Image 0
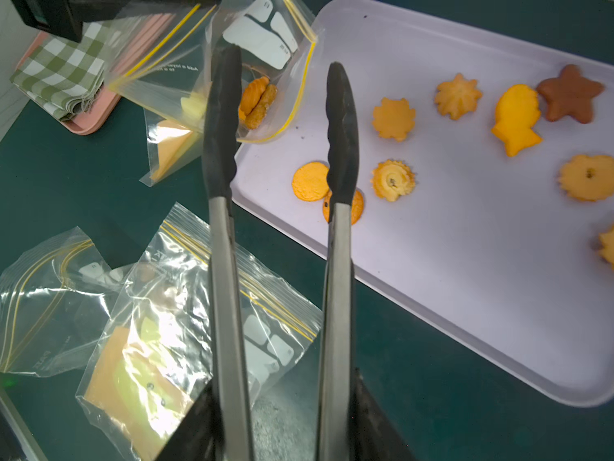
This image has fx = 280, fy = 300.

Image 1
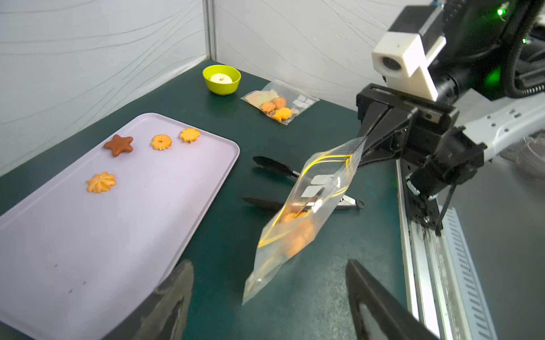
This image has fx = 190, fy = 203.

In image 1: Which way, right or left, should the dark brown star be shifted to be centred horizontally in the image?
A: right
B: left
A

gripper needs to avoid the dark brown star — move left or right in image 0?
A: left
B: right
A

